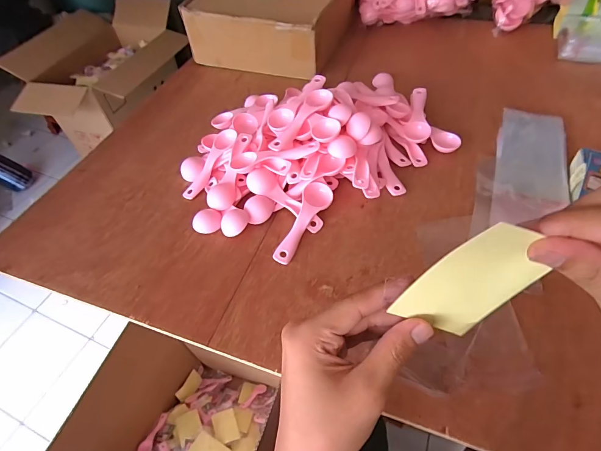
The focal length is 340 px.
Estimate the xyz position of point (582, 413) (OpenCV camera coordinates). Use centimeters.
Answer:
(23.0, 15.4, 28.0)

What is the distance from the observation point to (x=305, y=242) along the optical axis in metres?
0.41

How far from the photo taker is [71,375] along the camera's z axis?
1.39m

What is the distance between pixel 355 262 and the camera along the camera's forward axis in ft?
1.28

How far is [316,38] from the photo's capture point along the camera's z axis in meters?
0.59

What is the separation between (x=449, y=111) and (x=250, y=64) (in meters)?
0.39

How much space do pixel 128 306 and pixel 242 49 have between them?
51.7 centimetres

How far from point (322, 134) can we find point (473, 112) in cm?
27.8

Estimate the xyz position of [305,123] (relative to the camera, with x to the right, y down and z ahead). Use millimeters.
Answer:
(7, -136, 456)

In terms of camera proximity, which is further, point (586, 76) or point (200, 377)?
point (200, 377)

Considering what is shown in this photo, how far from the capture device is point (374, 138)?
44.2 centimetres

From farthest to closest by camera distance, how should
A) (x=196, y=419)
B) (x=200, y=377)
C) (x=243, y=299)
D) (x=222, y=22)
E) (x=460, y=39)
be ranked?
(x=200, y=377) → (x=196, y=419) → (x=460, y=39) → (x=222, y=22) → (x=243, y=299)

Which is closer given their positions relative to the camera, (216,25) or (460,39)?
(216,25)

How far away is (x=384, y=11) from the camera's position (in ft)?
2.43

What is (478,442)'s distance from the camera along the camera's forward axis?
272 millimetres

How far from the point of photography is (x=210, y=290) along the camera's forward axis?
37.5 cm

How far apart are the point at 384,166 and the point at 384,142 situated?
0.147 ft

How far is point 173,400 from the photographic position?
1.11 metres

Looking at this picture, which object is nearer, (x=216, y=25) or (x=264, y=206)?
(x=264, y=206)

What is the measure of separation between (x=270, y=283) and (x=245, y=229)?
3.12 inches

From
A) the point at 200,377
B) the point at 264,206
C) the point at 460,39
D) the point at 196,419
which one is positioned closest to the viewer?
the point at 264,206

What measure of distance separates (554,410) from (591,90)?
535mm

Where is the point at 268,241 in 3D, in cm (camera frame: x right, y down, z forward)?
(-3.8, 1.9, 41.2)
